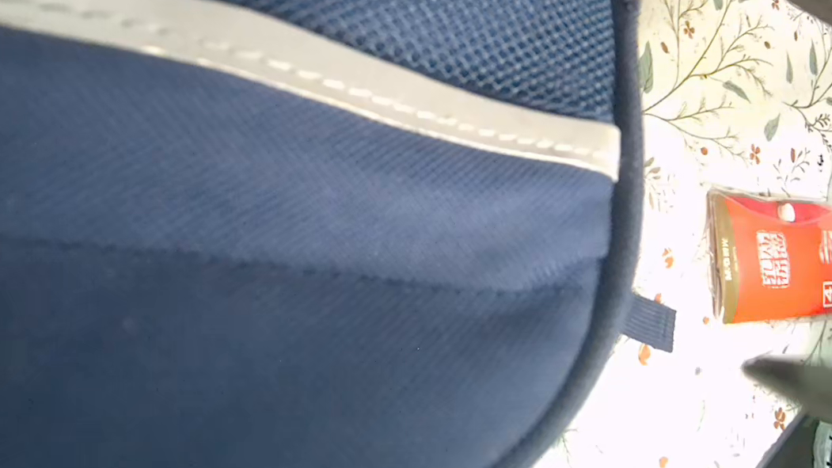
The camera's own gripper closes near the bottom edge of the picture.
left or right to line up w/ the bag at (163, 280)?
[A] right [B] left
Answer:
B
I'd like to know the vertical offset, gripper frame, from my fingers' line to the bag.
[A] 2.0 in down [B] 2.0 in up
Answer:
B
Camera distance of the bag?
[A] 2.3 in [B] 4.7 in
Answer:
A
